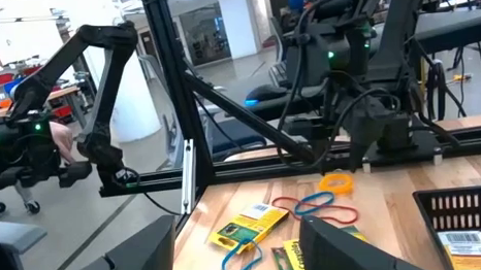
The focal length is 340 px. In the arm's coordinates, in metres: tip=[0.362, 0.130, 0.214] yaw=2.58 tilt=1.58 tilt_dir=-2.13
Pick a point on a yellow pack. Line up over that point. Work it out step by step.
Yellow pack: pixel (252, 225)
Spot straight below the gripper: below the image
Gap right in the image ≈ 0.004 m
Gap up in the image ≈ 0.352 m
Image right, in the arm's axes = (cos(yaw), sin(yaw)) = (cos(2.58), sin(2.58)) = (-0.846, 0.533)
Image up, in the arm's axes = (-sin(yaw), cos(yaw)) = (-0.533, -0.846)
Move = gap right × image right + gap up × image up = 0.004 × (-0.846, 0.533) + 0.352 × (-0.533, -0.846) = (-0.191, -0.296) m
Goal = tip + move = (0.362, 0.130) + (-0.191, -0.296) = (0.171, -0.166) m
Distance to move = √((-0.191)² + (-0.296)²) = 0.352 m
Lined up before the move (within 0.02 m)? 0.352 ≥ 0.02, so no
